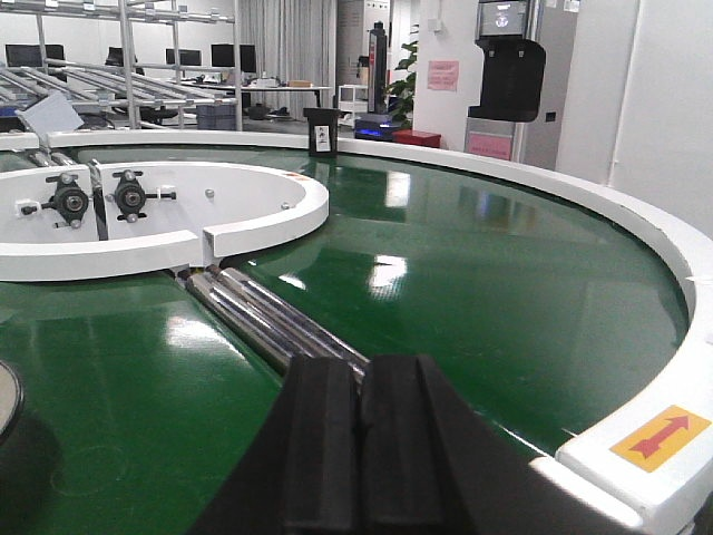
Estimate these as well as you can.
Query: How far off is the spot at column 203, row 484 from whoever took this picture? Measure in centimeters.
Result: approx. 34.2cm
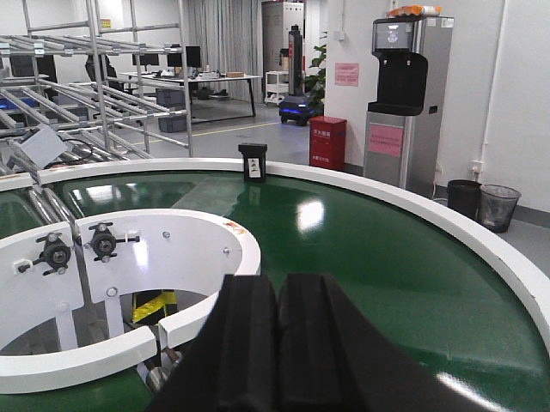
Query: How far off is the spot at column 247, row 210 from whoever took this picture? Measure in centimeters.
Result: approx. 123.2cm
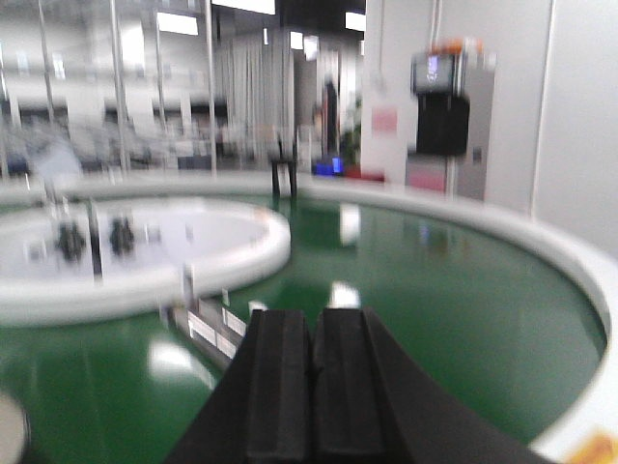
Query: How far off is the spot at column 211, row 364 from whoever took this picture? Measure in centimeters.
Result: approx. 52.6cm
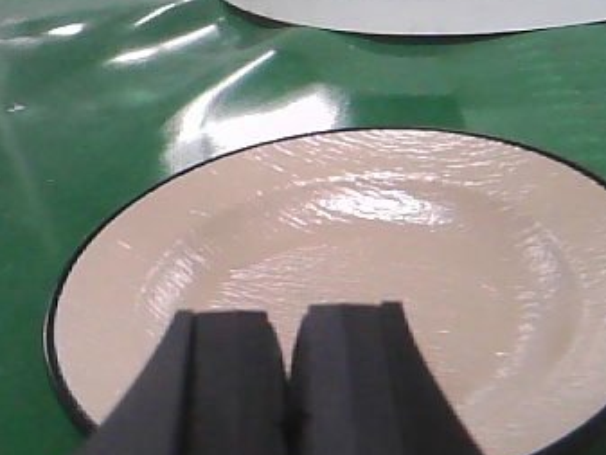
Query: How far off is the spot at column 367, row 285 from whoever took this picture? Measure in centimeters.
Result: approx. 35.3cm
